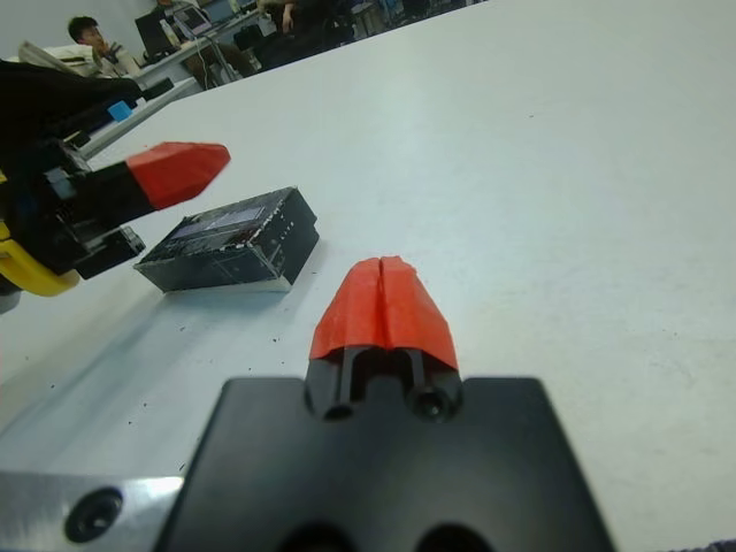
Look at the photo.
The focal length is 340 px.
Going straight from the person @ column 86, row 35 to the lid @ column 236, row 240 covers 100 inches.
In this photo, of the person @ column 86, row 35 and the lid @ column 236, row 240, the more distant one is the person.
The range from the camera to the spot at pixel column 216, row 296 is 9 inches.
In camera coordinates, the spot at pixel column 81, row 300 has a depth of 11 inches.
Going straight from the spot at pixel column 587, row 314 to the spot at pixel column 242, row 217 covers 7 inches.
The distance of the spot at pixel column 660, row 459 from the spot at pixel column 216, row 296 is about 9 inches.
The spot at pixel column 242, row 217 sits 8 inches from the camera.
